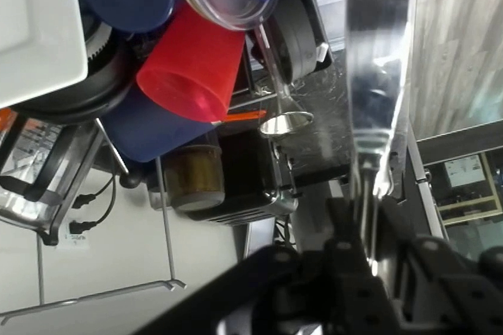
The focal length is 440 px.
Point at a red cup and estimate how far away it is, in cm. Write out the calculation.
Pixel: (187, 72)
Endpoints: (155, 46), (234, 85)
Apparent size = √((234 - 155)² + (85 - 46)²) = 88 px
Actual size ≈ 6.7 cm
Distance from the camera = focal length × actual size / apparent size = 440 × 6.7 / 88 = 33.5 cm
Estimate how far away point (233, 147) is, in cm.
104.0
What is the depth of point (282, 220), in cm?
160.3
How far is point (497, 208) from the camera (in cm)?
549.0
